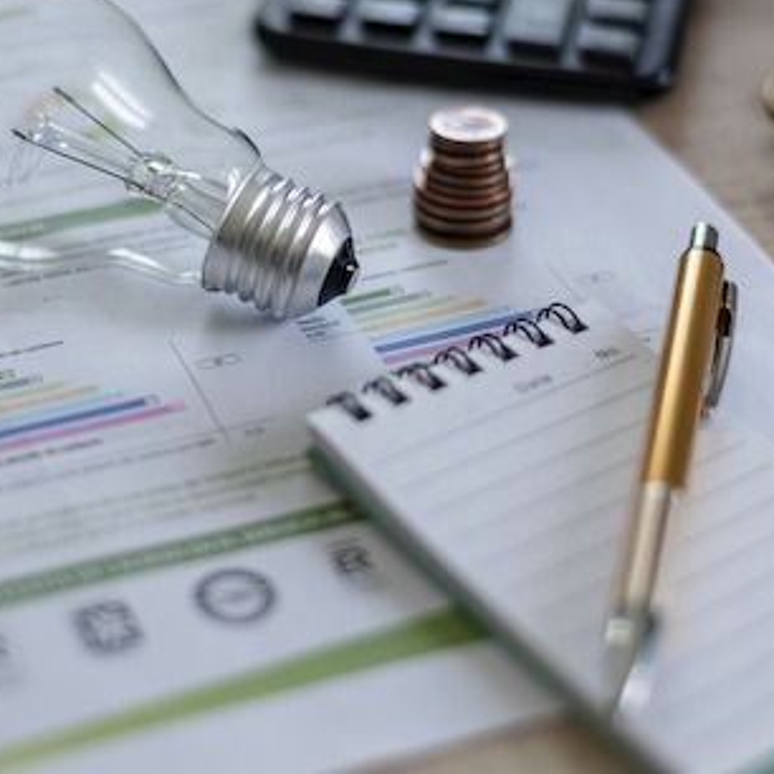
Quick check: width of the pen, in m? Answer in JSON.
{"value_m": 0.009}
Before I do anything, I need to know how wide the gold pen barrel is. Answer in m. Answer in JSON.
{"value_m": 0.009}
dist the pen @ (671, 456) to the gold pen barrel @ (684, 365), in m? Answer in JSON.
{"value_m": 0.025}
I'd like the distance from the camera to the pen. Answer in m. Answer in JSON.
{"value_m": 0.561}
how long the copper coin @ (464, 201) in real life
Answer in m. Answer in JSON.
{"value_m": 0.021}
